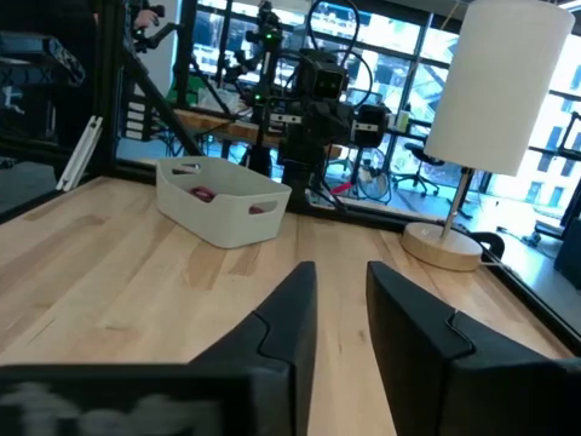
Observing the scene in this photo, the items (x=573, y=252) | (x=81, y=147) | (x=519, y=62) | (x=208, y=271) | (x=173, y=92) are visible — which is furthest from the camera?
(x=573, y=252)

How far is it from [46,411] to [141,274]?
0.452 meters

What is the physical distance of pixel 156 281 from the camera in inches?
17.75

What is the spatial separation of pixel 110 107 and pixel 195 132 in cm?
105.5

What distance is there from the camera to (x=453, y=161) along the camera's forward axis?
23.96 inches

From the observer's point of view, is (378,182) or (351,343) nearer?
(351,343)

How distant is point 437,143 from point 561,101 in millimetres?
4296

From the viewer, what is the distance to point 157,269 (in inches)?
18.77

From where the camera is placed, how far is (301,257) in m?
0.583

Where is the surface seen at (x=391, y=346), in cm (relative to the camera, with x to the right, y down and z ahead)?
(2.2, 2.8, 8.6)

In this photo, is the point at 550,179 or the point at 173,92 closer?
the point at 173,92

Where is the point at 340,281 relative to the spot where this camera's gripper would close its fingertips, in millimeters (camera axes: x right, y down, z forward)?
(52, 69, 427)

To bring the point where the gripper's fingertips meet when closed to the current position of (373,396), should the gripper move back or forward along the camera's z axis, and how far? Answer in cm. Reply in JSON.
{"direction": "forward", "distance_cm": 23.3}

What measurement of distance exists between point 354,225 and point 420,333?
2.312 ft

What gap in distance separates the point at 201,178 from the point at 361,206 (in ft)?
1.138

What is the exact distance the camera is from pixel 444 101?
62.3 cm

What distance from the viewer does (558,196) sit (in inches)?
153.60

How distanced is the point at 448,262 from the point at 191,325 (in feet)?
1.440

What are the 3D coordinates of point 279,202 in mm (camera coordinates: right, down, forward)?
(-16, -23, 593)

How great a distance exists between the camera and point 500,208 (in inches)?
166.02

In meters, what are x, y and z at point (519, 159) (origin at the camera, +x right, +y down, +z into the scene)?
(0.360, -0.092, 0.594)

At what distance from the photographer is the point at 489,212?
4132 millimetres

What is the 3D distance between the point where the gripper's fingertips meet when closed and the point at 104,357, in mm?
294

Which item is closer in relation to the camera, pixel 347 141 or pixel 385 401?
pixel 385 401

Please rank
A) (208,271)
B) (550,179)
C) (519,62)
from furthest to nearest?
(550,179) > (519,62) > (208,271)

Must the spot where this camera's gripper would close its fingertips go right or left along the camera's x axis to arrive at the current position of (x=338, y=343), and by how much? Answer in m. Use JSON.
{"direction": "right", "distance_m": 0.033}

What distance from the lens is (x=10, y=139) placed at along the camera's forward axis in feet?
2.481
